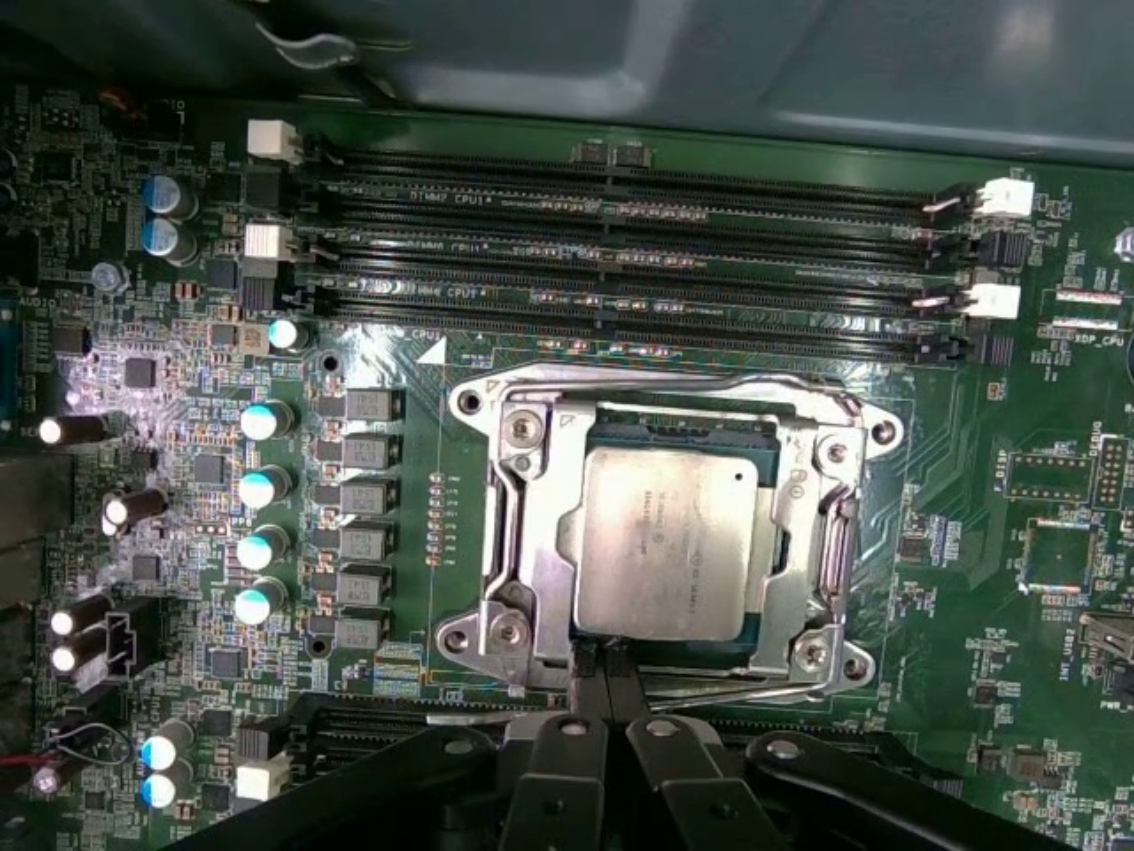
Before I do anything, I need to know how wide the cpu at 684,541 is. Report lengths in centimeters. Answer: 4.1
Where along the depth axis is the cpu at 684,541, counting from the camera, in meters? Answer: 0.156
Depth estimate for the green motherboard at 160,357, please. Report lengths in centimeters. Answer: 16.0
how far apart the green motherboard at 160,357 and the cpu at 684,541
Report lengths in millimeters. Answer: 127
